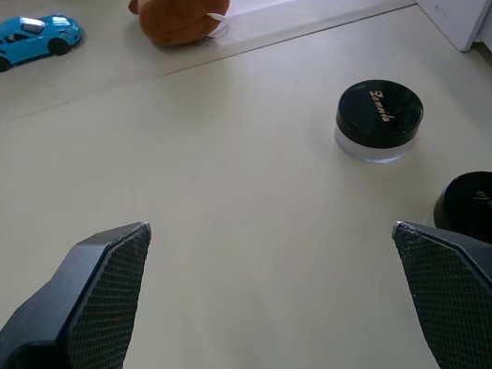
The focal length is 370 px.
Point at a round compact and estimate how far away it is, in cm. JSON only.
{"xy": [380, 112], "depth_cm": 23.3}
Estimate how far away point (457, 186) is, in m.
0.194
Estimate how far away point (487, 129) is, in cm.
24.5
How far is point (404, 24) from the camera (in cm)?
32.4
